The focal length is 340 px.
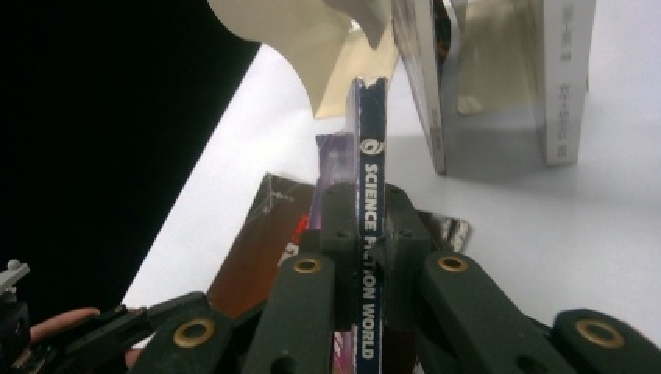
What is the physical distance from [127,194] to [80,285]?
0.308 m

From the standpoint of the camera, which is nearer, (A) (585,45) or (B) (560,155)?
(A) (585,45)

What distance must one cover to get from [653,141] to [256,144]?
0.353 meters

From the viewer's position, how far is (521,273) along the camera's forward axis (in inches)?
7.57

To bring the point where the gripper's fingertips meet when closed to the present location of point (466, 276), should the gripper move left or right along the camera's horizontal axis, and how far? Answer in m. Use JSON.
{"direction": "right", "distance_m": 0.020}

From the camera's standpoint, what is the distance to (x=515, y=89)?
0.823ft

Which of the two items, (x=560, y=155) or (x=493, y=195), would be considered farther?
(x=493, y=195)

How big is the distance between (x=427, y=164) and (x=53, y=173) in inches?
43.94

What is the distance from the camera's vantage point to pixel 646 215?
0.173 meters

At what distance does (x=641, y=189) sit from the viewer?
180 millimetres

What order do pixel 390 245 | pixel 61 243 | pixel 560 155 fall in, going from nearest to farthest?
pixel 390 245 < pixel 560 155 < pixel 61 243

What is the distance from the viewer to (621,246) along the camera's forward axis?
17.3cm

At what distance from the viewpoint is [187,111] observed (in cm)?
126.8

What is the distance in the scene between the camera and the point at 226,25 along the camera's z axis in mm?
286

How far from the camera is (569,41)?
0.137 m

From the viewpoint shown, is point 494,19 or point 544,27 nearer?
point 544,27

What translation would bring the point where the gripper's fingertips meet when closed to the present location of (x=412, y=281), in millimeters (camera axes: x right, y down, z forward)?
(11, 16, -30)

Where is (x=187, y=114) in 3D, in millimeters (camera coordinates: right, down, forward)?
(-533, -274, 1268)

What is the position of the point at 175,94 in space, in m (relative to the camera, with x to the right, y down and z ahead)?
(-0.562, -0.339, 1.228)

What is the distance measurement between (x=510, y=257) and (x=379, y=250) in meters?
0.147

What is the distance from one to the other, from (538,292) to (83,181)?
3.942 feet

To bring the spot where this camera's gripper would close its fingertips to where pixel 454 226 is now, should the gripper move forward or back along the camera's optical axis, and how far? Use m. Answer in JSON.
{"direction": "forward", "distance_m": 0.112}

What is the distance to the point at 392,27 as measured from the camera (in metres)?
0.364

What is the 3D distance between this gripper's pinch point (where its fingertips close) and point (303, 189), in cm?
20.9

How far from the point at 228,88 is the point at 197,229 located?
1.138 m

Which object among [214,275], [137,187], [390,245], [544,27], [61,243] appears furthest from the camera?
[137,187]

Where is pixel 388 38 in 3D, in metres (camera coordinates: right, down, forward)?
(0.064, -0.162, 0.366)
